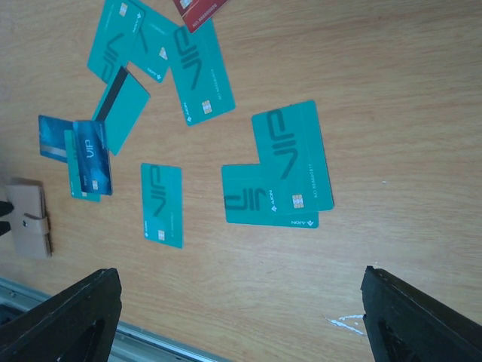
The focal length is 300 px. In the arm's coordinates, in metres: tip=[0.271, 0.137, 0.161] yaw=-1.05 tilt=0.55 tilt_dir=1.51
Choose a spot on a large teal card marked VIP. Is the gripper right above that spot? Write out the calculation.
Large teal card marked VIP: at (161, 181)
Where the gripper would land: (331, 195)
Offset right in the picture ≈ -0.169 m
Offset up in the picture ≈ -0.002 m
Picture right, in the arm's axes = (cos(yaw), sin(yaw)) = (cos(-1.05), sin(-1.05)) = (0.498, -0.867)
Picture up, in the arm's axes = (-sin(yaw), cos(yaw)) = (0.867, 0.498)
Move = offset right × picture right + offset up × picture up = -0.169 × (0.498, -0.867) + (-0.002) × (0.867, 0.498) = (-0.086, 0.146) m
Goal = tip + move = (0.271, 0.137) + (-0.086, 0.146) = (0.185, 0.283) m
Length of the move = √((-0.086)² + 0.146²) = 0.169 m
Lined up (within 0.02 m)? 0.169 ≥ 0.02, so no
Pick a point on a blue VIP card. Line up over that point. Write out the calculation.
Blue VIP card: at (89, 132)
Where the gripper would land: (331, 195)
Offset right in the picture ≈ -0.273 m
Offset up in the picture ≈ 0.048 m
Picture right, in the arm's axes = (cos(yaw), sin(yaw)) = (cos(-1.05), sin(-1.05)) = (0.498, -0.867)
Picture up, in the arm's axes = (-sin(yaw), cos(yaw)) = (0.867, 0.498)
Move = offset right × picture right + offset up × picture up = -0.273 × (0.498, -0.867) + 0.048 × (0.867, 0.498) = (-0.094, 0.261) m
Goal = tip + move = (0.271, 0.137) + (-0.094, 0.261) = (0.177, 0.398) m
Length of the move = √((-0.094)² + 0.261²) = 0.277 m
Lined up before moving (within 0.02 m)? 0.277 ≥ 0.02, so no
